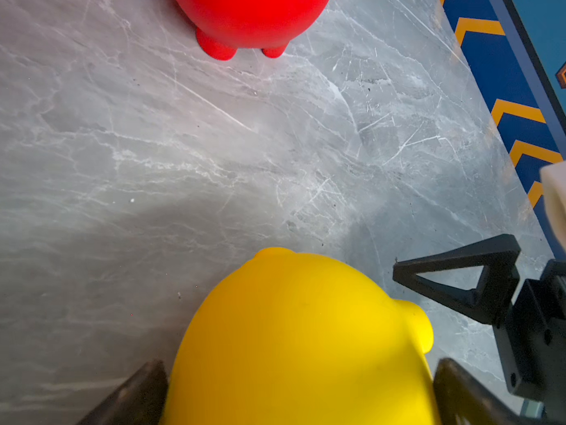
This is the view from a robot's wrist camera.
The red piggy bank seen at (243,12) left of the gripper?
Yes.
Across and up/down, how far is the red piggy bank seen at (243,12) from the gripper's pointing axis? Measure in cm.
left: 3.2 / up: 11.5
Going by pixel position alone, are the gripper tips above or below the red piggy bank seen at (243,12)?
Below.
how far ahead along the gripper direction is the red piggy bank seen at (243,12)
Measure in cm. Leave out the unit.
12.3
